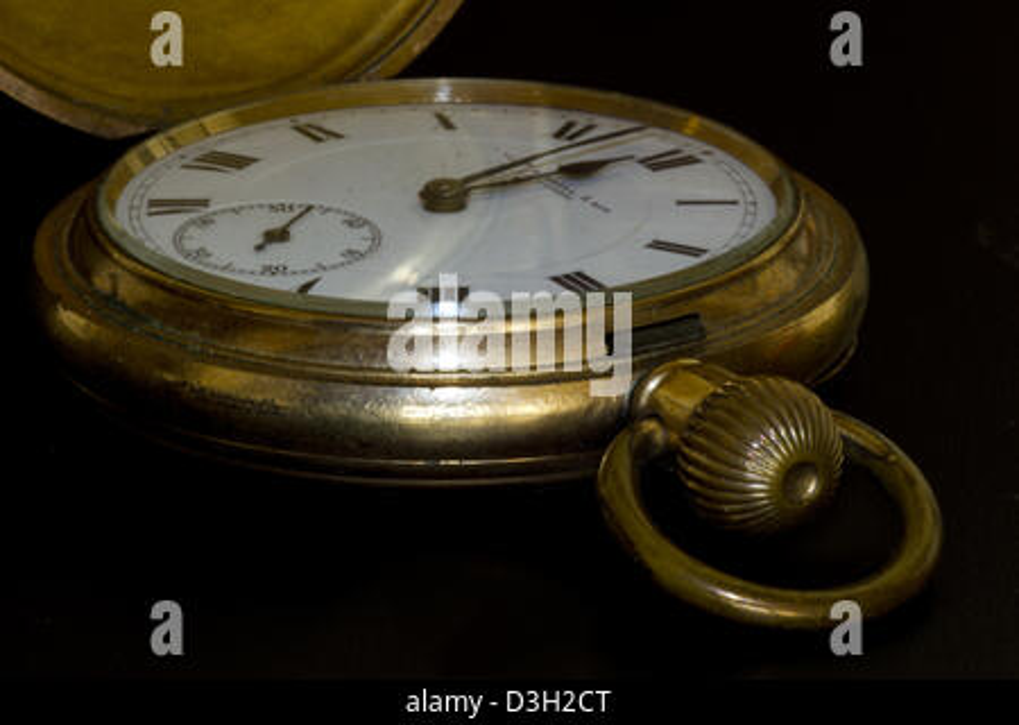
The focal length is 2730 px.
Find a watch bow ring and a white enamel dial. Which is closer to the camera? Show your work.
Watch bow ring: pixel (757, 488), depth ≈ 14.4 cm
White enamel dial: pixel (399, 245), depth ≈ 16.7 cm
Comparison: 14.4 < 16.7
Closer to the camera: watch bow ring
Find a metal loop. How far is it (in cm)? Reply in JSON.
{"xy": [780, 599], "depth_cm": 14.0}
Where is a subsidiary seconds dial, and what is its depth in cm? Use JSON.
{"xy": [277, 239], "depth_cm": 16.7}
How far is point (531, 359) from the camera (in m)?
0.150
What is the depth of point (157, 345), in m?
0.154
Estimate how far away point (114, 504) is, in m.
0.155
